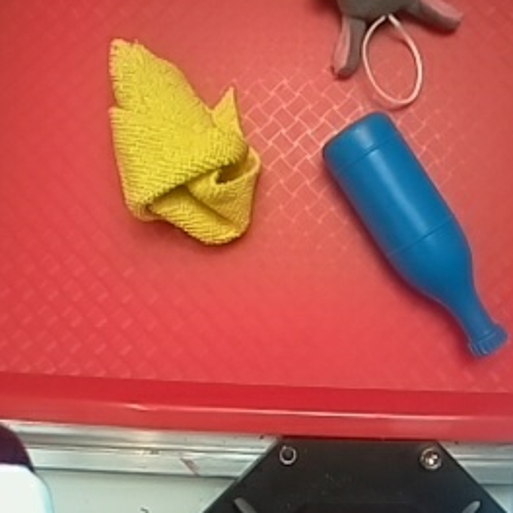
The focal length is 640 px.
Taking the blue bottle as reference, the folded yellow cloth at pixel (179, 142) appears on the left side in the photo.
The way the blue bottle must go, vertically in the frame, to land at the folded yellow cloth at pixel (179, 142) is up.
